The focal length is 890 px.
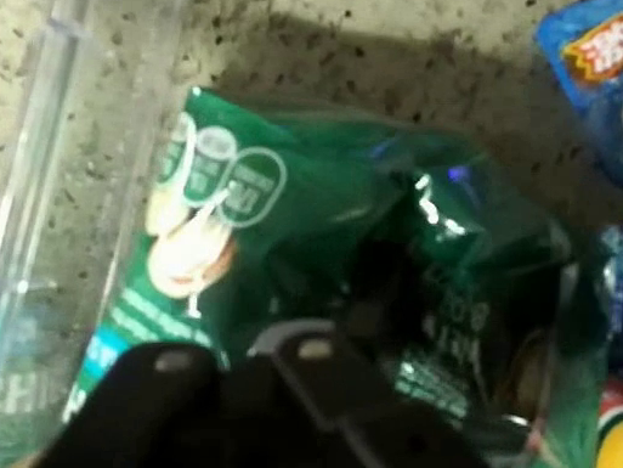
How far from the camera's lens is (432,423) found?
10.1 cm

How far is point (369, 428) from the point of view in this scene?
10.2 cm

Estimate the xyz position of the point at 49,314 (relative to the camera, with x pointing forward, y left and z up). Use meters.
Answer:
(0.223, 0.064, -0.020)

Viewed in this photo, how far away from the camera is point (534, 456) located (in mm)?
166

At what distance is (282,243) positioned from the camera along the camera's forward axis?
0.154 m

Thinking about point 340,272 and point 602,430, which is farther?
point 602,430

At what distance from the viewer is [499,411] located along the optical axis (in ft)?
0.521

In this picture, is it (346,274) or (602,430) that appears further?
(602,430)

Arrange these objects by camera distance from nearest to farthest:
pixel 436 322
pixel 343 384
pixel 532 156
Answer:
pixel 343 384
pixel 436 322
pixel 532 156

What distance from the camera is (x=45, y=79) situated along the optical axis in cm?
22.5

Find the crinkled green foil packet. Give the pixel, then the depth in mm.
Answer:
(295, 220), 154 mm

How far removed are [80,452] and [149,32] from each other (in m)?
0.140

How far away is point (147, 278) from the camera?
0.169 m

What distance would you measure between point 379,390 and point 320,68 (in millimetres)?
119

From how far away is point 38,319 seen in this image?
0.734 ft

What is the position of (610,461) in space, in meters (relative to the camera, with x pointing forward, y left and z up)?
(0.176, -0.060, -0.046)

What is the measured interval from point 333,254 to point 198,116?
4.0 cm

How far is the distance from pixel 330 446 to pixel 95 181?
0.134 metres
